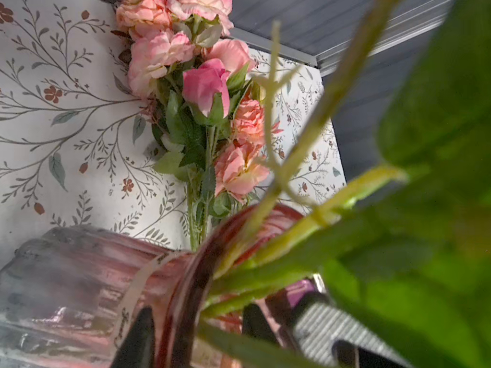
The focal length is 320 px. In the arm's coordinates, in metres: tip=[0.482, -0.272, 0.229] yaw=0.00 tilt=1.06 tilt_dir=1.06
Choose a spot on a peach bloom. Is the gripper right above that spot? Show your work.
Peach bloom: pixel (241, 171)
Spot straight below the gripper: (196, 326)
Error right in the picture ≈ 0.178 m
Error up in the picture ≈ 0.113 m
Picture right, in the arm's axes = (cos(yaw), sin(yaw)) = (cos(0.00), sin(0.00)) = (1.000, 0.000)
Picture up, in the arm's axes = (-sin(yaw), cos(yaw)) = (0.000, 1.000)
Move = error right × picture right + error up × picture up = 0.178 × (1.000, 0.000) + 0.113 × (0.000, 1.000) = (0.178, 0.113) m
New position = tip + move = (0.482, -0.272) + (0.178, 0.113) = (0.660, -0.159) m
Length of the move = √(0.178² + 0.113²) = 0.211 m
Lined up (within 0.02 m)? 0.211 ≥ 0.02, so no
